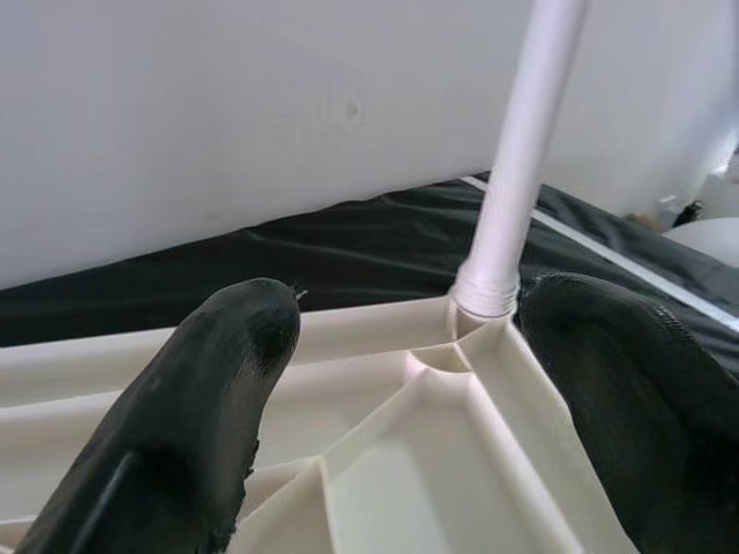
[request] The spot at (640, 388) from the spot at (568, 349), distance in cm?
[reply] 1.6 cm
[request] please estimate depth for the spot at (238, 372)
Answer in cm.
[reply] 7.0 cm
[request] For this image, determine the depth of the spot at (568, 349). Answer in cm.
[reply] 8.2 cm
[request] I want to know how far the spot at (244, 473) is from the camera. Answer in cm.
[reply] 7.7 cm
[request] For the log: distance between the spot at (238, 327) and the spot at (616, 311) in cm?
[reply] 6.0 cm
[request] how far is the spot at (238, 372) from the spot at (206, 304) in real life
Answer in cm.
[reply] 1.6 cm
